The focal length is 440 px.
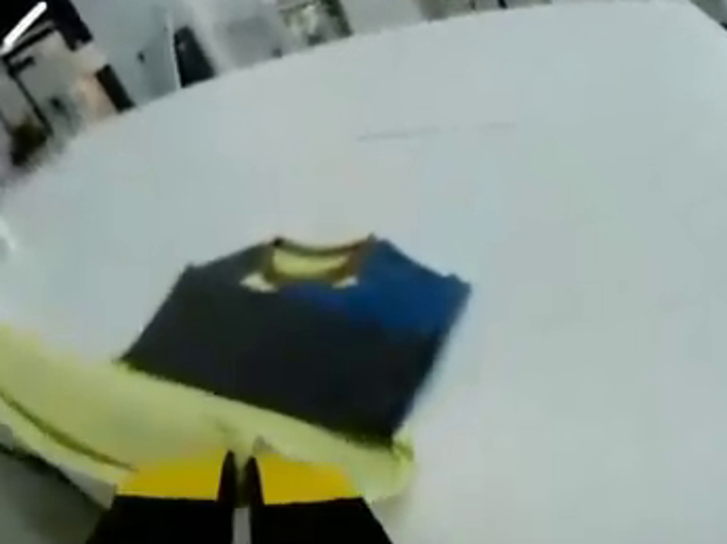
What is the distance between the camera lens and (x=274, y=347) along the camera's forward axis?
0.383m

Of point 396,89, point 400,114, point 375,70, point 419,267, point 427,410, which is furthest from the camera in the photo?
point 375,70

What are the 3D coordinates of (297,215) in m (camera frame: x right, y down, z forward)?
(-0.082, -0.071, 0.549)

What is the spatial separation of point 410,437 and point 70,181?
1276 millimetres

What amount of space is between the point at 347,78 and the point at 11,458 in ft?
2.943

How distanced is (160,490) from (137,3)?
339.9cm

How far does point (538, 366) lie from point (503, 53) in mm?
652

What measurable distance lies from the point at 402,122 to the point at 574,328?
43.6 cm

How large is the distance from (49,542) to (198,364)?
0.232m

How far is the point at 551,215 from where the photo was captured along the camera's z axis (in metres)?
0.411

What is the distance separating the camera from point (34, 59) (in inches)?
197.40

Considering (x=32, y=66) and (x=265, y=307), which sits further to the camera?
(x=32, y=66)

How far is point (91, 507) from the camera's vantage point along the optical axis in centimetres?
30.5

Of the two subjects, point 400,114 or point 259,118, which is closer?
point 400,114

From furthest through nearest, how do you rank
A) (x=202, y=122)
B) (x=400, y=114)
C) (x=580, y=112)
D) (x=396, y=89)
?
(x=202, y=122) → (x=396, y=89) → (x=400, y=114) → (x=580, y=112)

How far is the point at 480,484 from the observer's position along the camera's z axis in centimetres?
25.7

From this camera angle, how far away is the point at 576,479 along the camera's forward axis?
237mm

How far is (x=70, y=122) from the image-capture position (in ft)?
19.537

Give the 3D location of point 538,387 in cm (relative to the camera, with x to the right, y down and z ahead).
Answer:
(12.8, 7.9, 29.3)

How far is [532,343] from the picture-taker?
1.055ft

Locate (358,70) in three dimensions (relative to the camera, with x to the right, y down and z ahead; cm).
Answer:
(0.7, -43.3, 90.3)

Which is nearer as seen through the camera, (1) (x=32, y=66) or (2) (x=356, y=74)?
(2) (x=356, y=74)

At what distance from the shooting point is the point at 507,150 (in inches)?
20.11
